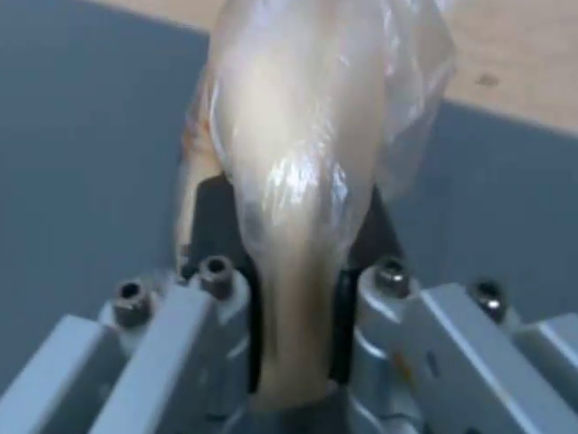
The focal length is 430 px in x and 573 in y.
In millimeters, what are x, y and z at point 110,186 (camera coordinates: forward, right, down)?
(151, -64, -8)

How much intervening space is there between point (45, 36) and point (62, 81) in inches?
1.35

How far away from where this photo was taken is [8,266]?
0.134 m

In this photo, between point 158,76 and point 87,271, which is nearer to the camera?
point 87,271

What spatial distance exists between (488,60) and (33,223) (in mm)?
186

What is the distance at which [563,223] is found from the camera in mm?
145

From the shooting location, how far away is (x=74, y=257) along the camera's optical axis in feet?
0.446

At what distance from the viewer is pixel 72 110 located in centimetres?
17.1

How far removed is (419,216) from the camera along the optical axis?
0.146m

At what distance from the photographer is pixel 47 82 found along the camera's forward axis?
181 mm

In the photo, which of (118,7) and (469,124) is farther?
(118,7)

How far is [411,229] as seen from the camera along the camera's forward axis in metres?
0.143

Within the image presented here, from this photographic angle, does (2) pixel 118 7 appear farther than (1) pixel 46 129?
Yes

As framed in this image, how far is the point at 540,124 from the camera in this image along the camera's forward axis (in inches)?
6.61

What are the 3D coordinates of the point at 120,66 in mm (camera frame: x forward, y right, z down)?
(186, -76, -51)

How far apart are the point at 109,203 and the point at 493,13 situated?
0.182m

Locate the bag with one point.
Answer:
[320, 113]
